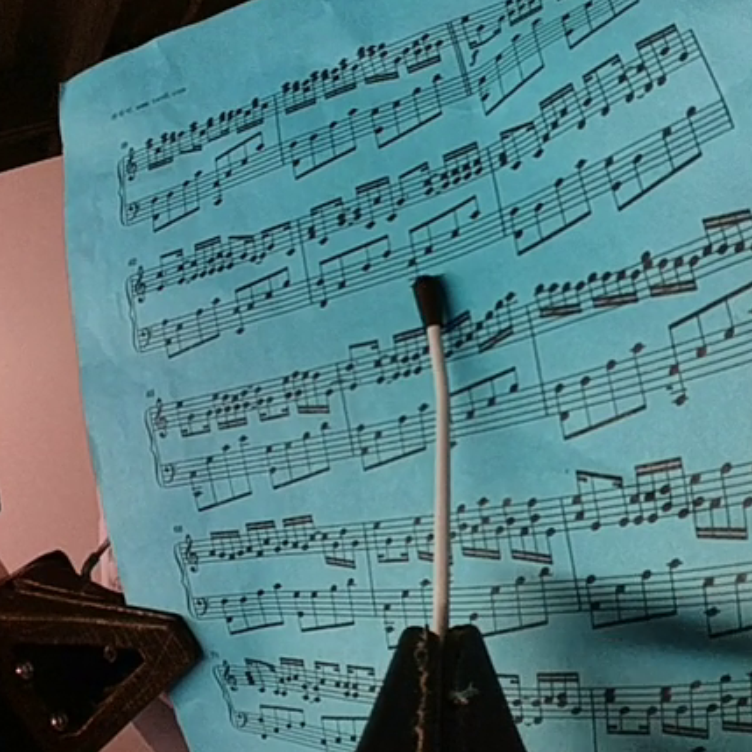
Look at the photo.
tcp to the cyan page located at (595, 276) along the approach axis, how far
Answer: 3.5 centimeters
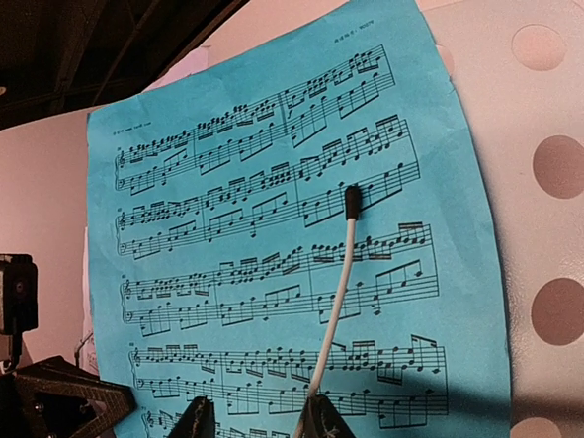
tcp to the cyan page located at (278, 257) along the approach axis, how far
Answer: 6.4 centimeters
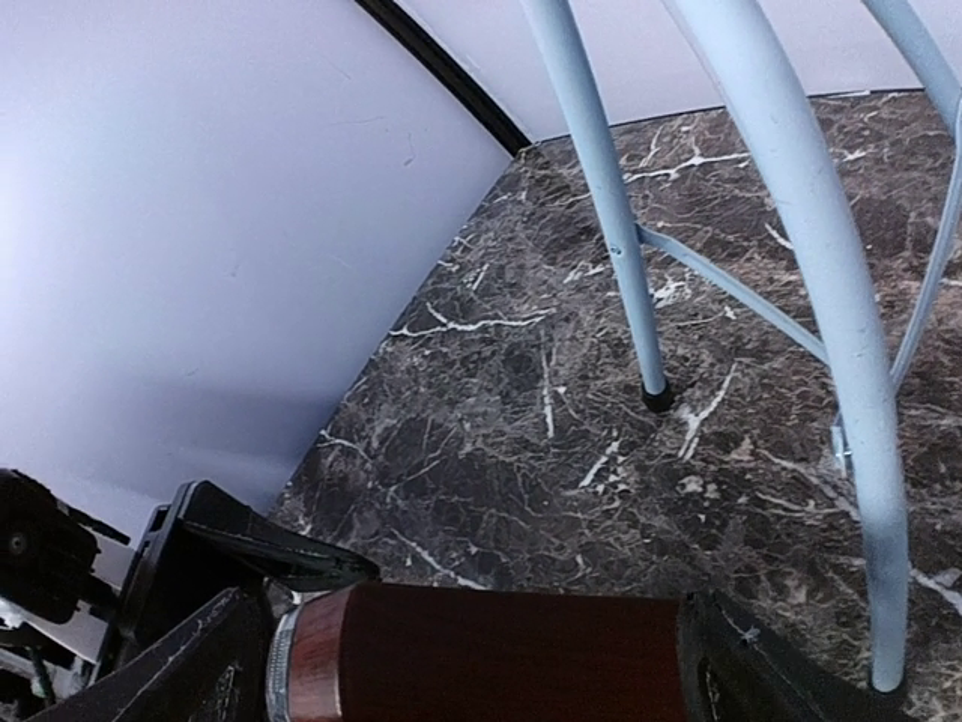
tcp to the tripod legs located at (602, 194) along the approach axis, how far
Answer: 12.1 centimeters
